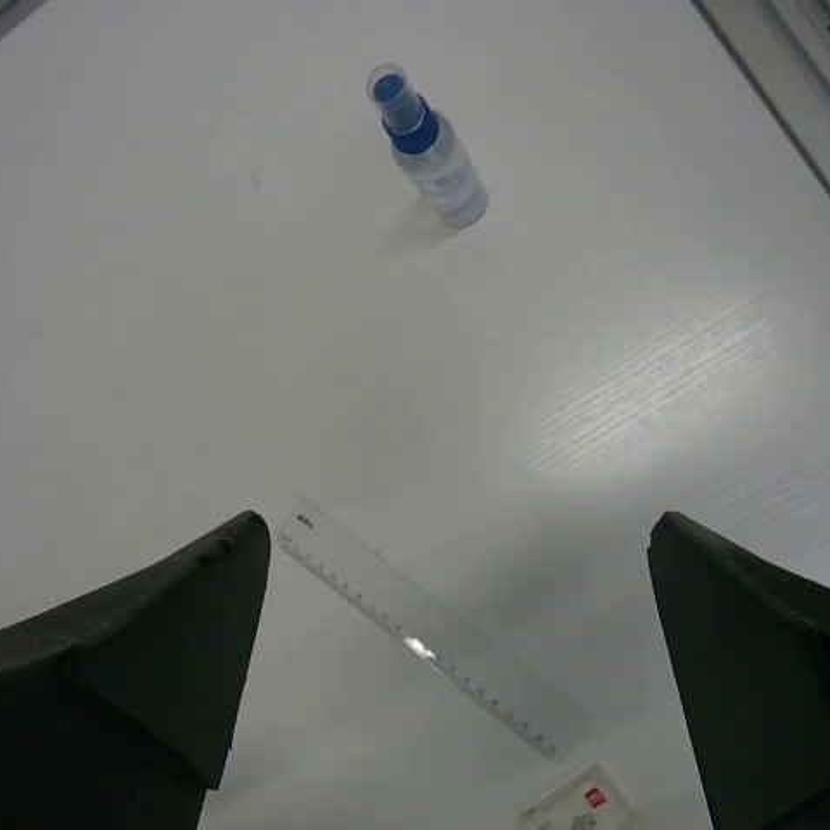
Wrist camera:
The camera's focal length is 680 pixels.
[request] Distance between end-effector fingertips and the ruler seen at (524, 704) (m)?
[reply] 0.264m
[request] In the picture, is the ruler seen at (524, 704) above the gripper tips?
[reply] no
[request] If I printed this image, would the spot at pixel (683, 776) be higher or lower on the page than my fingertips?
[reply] lower
